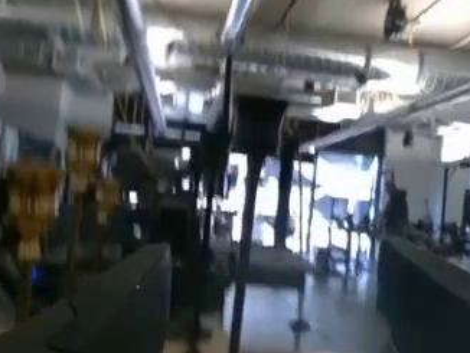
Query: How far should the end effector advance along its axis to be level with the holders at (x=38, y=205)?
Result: That'd be 10.8 cm.
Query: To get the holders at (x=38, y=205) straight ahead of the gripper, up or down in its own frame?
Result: Go down.
